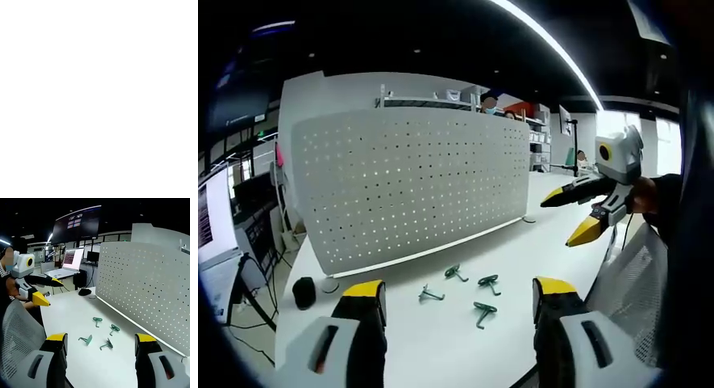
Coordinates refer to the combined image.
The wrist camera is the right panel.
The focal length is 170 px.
depth of the mounting plate at (412,182) - 0.380 m
the white worktop at (537,230) distance from viewpoint - 0.536 m
the mounting plate at (412,182) distance from the white worktop at (537,230) - 0.436 m
the spot at (373,272) compared to the spot at (532,224), nearer - the spot at (373,272)
depth at the spot at (431,102) - 2.320 m
farther from lens, the spot at (545,321) or the spot at (359,247) - the spot at (359,247)
lens-to-spot at (563,167) distance - 1.805 m
the spot at (364,225) camera depth - 0.340 m
